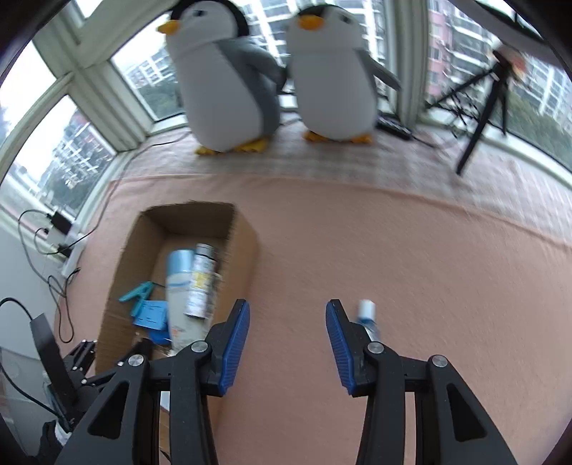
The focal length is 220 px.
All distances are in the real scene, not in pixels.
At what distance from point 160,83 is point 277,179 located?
18.21 inches

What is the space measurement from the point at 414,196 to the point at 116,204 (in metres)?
0.59

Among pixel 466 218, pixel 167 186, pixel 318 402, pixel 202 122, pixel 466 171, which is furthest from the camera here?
pixel 167 186

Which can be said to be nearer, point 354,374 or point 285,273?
point 354,374

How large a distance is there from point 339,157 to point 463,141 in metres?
0.23

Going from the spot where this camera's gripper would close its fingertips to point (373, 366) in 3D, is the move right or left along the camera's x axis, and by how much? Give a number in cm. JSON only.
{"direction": "right", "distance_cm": 3.0}

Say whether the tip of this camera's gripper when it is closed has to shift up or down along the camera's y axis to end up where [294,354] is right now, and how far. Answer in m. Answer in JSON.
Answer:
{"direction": "down", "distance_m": 0.065}

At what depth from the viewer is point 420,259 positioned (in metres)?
0.20

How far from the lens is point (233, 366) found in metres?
0.08

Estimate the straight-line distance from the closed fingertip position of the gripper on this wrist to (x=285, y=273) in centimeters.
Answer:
10.5

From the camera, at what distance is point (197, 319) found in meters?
0.20

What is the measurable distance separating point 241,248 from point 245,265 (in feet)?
0.07

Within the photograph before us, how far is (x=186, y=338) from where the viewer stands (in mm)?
195

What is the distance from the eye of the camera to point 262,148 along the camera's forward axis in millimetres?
331

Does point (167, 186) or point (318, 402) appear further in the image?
point (167, 186)

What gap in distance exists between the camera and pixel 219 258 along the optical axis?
255mm

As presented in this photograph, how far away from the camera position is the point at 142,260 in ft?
0.85

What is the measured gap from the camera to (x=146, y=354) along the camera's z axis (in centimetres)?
21.1

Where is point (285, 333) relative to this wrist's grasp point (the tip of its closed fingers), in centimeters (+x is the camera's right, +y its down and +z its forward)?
(-0.3, 4.7, 7.8)

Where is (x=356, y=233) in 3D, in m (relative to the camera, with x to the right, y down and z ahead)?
(0.075, -0.016, 0.233)

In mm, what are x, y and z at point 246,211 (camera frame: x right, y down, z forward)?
(-52, -48, 282)

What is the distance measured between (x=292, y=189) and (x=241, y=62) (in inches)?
7.99

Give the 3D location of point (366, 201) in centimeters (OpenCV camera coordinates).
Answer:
(9.5, -5.6, 24.6)

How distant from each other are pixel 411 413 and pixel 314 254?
19.8cm

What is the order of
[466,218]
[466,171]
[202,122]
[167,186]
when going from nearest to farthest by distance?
[466,218] → [466,171] → [202,122] → [167,186]

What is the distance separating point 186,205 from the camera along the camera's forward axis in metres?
0.23

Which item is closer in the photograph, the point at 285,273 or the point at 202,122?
the point at 285,273
